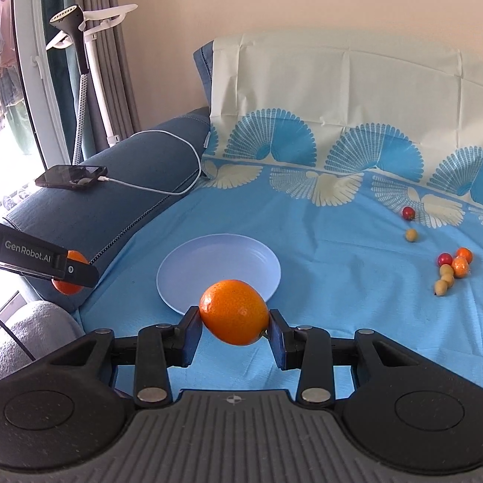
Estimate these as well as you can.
A robot ignoring depth compares the image sizes of the orange near (234, 312) and the phone. Would it overestimate or underestimate the true size of the phone relative to the orange near (234, 312)?

underestimate

Scanning the photo bottom row first and moving up, which gets encountered later, the orange near (234, 312) or the phone?

the phone

If you subtract the horizontal image position of the orange near (234, 312) from that of the phone, measured from the left edge, is the result positive?

no

The phone is not as close as the orange near (234, 312) to which side edge of the photo, right or left?

right

Would it be incorrect to say the phone sits farther from the lens than the orange near (234, 312)?

no

